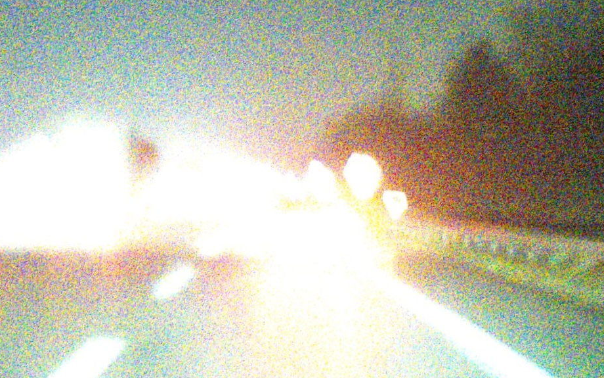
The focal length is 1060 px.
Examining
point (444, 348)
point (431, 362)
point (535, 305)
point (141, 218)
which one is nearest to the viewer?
point (431, 362)

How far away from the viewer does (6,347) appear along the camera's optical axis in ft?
34.1

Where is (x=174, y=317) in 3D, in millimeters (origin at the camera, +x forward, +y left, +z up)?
(13174, 1593, -1517)

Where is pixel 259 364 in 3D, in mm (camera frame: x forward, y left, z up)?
(9433, 375, -1486)

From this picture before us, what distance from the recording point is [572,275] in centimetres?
1958

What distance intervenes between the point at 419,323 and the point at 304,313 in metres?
1.48

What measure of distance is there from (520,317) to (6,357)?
21.7 ft

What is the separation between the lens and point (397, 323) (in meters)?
12.5

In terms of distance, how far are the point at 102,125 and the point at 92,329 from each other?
31131 mm

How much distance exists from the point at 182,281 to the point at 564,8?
23.6 meters

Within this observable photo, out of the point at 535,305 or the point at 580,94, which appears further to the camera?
the point at 580,94

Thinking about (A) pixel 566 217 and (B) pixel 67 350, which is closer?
(B) pixel 67 350

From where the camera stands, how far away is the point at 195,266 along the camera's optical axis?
21.9 meters

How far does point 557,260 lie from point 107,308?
11530 millimetres

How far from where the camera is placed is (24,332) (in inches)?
448

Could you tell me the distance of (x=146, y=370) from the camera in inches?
358

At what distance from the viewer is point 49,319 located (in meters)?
12.7

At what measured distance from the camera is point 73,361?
968cm

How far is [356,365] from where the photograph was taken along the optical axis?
9692mm

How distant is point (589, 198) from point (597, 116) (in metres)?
2.90

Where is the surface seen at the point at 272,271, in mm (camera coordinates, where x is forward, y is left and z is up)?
(20092, 571, -1482)

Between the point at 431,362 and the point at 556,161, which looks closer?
the point at 431,362

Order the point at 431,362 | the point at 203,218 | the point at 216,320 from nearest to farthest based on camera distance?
the point at 431,362, the point at 216,320, the point at 203,218
